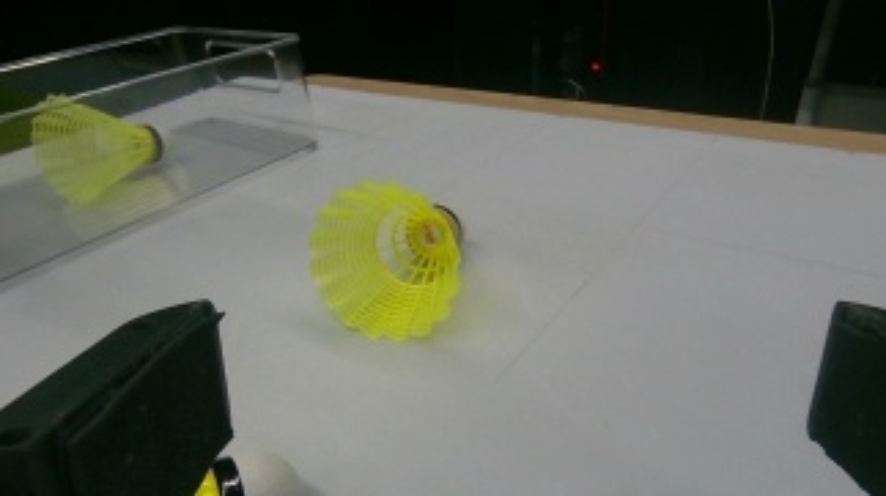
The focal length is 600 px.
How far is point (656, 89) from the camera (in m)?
1.658
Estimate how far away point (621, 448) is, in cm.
18.8
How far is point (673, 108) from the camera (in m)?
1.645
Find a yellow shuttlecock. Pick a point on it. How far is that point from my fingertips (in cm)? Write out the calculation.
Where the fingertips would meet: pixel (515, 338), depth ~ 11.2 cm
Yellow shuttlecock: pixel (385, 237), depth ~ 24.4 cm
Ahead = object depth - fingertip depth = 24.4 - 11.2 = 13.2 cm
Right of the fingertips ~ -4.3 cm
Down from the fingertips ~ -3.4 cm
Straight-line distance = sqrt(ahead**2 + right**2 + down**2) = sqrt(13.2**2 + (-4.3)**2 + (-3.4)**2) = 14.3 cm
